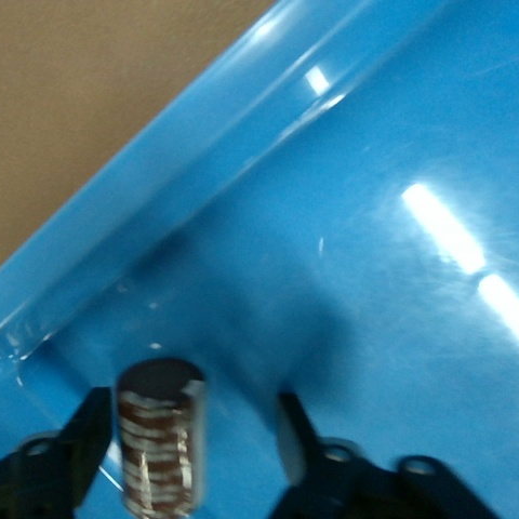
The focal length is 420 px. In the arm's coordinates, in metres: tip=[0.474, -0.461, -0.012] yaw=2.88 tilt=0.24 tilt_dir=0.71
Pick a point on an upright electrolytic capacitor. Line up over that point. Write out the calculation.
Upright electrolytic capacitor: at (161, 450)
Going straight down, the gripper lands at: (193, 422)
Error right in the picture ≈ -0.002 m
Error up in the picture ≈ 0.016 m (measured parallel to the ground, though from here the point appears below the landing spot)
Picture right, in the arm's axes = (cos(yaw), sin(yaw)) = (cos(2.88), sin(2.88)) = (-0.966, 0.259)
Picture up, in the arm's axes = (-sin(yaw), cos(yaw)) = (-0.259, -0.966)
Move = error right * picture right + error up * picture up = -0.002 * (-0.966, 0.259) + 0.016 * (-0.259, -0.966) = (-0.002, -0.016) m
Target = tip + move = (0.474, -0.461) + (-0.002, -0.016) = (0.472, -0.477) m
Length of the move = sqrt((-0.002)^2 + (-0.016)^2) = 0.016 m
Already lined up (within 0.02 m)? 0.016 < 0.02, so yes
